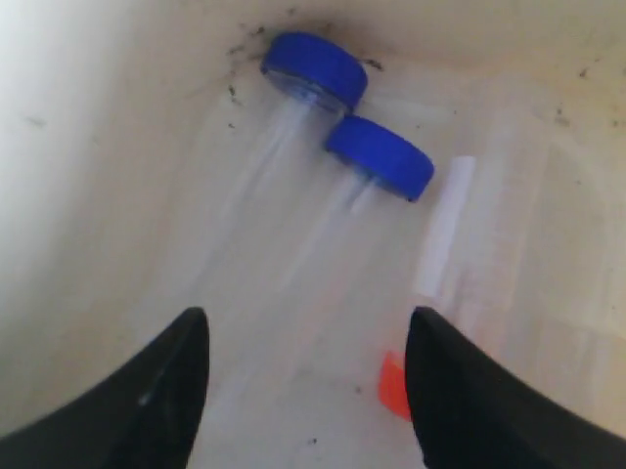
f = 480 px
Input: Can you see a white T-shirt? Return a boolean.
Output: false
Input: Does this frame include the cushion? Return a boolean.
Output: false
